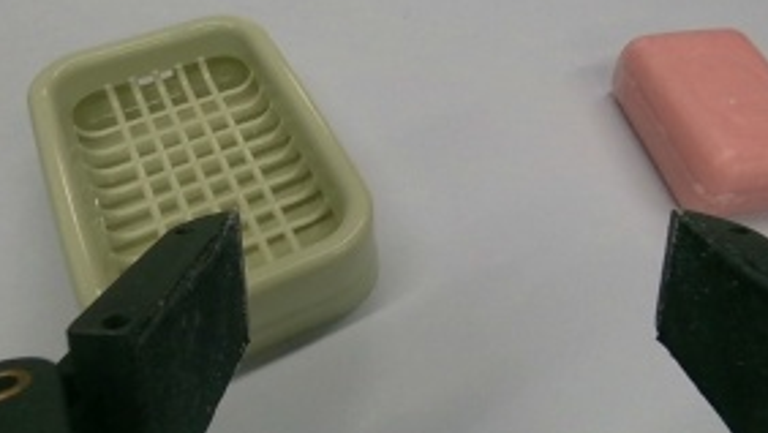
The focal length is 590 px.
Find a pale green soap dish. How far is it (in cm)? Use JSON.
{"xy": [186, 134], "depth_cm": 21.2}
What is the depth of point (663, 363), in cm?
18.0
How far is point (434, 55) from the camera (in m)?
0.264
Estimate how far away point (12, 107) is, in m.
0.238
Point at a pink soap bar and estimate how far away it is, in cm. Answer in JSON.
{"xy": [747, 156], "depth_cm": 19.8}
